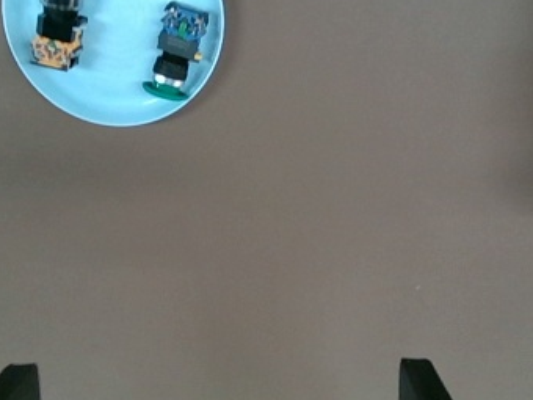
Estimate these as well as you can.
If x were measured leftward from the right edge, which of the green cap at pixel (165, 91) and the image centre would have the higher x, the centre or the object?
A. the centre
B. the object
B
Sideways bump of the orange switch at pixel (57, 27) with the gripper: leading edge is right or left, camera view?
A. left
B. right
A
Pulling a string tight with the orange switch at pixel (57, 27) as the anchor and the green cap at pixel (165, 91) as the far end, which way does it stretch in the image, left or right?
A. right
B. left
A
